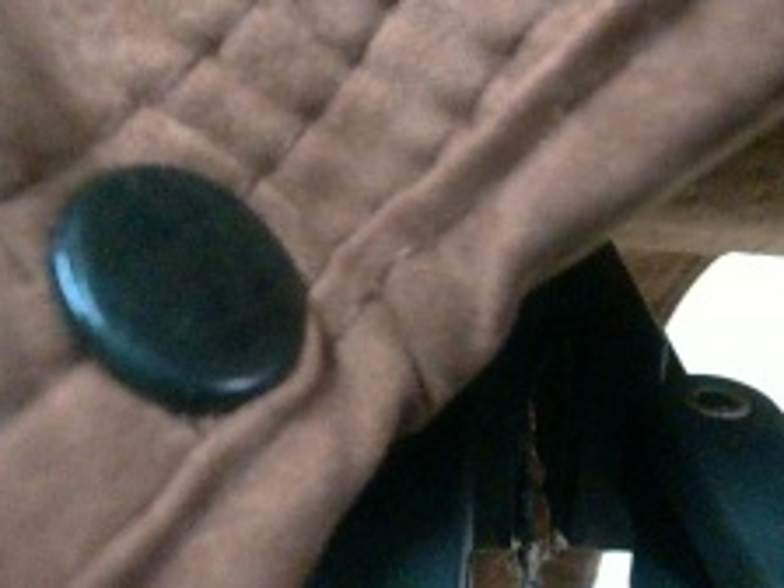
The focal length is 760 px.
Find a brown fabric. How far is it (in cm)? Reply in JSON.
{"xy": [456, 33], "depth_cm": 6.1}
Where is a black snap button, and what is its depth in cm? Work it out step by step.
Location: (180, 288)
Opposite edges: (104, 363), (252, 214)
Apparent size = sqrt((252 - 104)^2 + (363 - 214)^2) = 210 px
Physical size ≈ 1.6 cm
Distance = focal length * physical size / apparent size = 760 * 1.6 / 210 = 5.8 cm
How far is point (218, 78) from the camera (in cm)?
6.3
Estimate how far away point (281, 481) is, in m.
0.06
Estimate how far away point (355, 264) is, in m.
0.07
